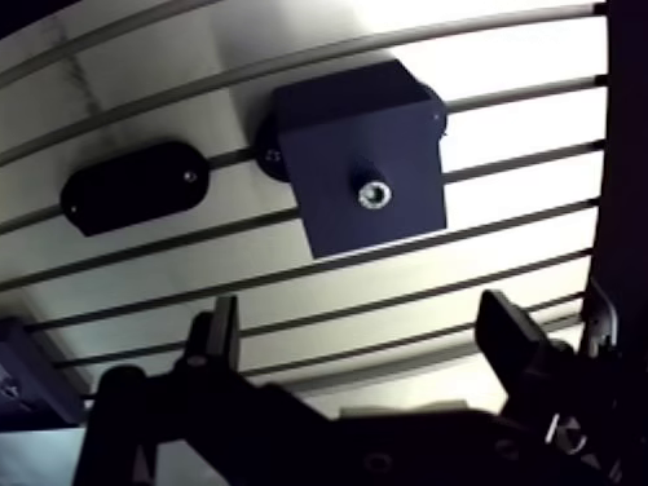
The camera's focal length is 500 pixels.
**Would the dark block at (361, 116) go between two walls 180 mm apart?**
yes

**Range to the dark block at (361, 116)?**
8 in

